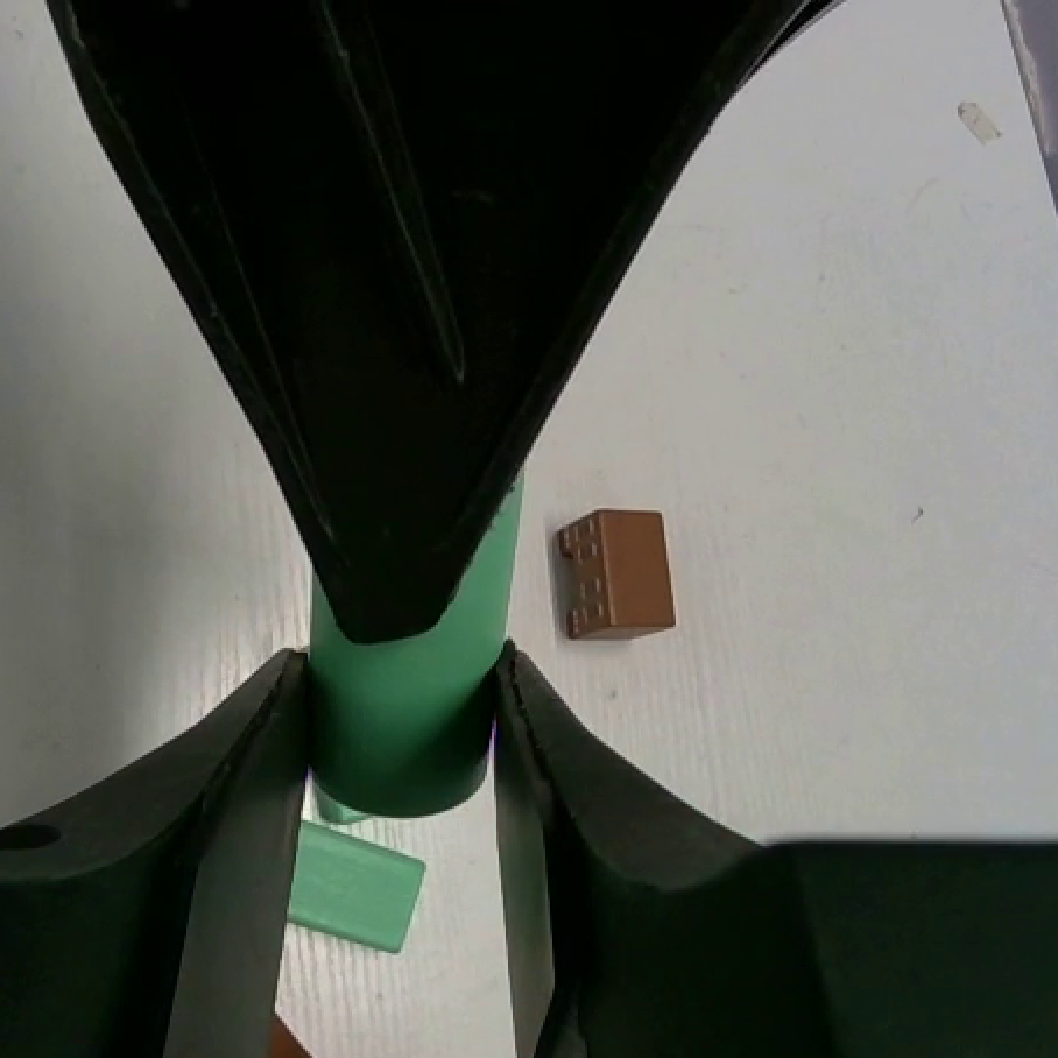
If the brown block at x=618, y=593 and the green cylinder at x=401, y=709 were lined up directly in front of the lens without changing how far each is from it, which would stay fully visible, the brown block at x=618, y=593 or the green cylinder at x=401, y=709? The green cylinder
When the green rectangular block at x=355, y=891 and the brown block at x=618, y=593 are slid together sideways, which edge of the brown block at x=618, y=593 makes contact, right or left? Left
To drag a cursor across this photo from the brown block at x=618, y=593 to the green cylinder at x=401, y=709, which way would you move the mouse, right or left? Left
